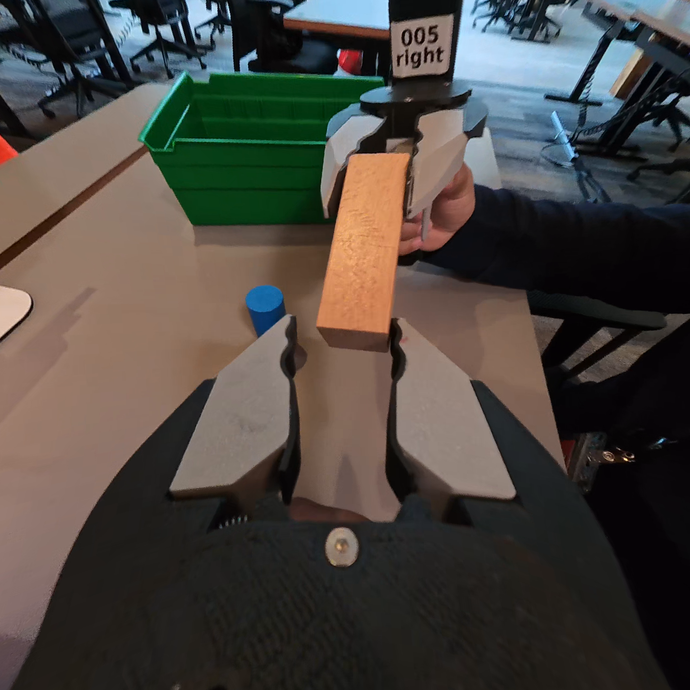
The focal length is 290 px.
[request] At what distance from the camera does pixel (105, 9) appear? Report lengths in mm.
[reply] 3625 mm
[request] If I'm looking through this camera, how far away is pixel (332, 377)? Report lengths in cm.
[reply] 26.4 cm
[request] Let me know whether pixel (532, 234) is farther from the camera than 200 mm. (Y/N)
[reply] Y
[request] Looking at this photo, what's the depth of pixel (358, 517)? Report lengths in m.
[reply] 0.203 m
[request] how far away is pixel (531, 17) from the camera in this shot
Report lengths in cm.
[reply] 417.5 cm
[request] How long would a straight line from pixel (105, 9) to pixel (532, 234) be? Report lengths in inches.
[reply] 242.5 in
